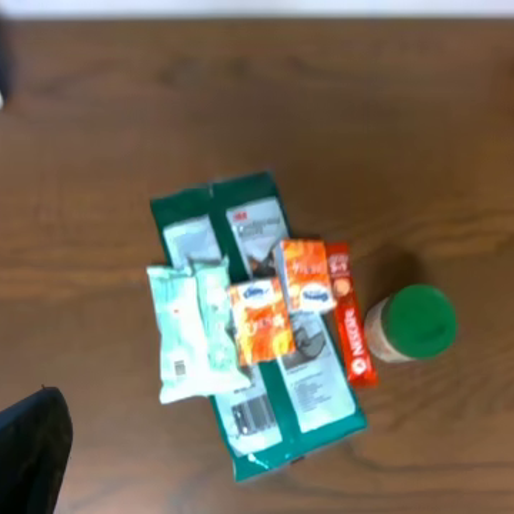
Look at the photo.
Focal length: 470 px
### fingertips—the green packet at (287, 414) distance?
Around 0.374m, I'd say.

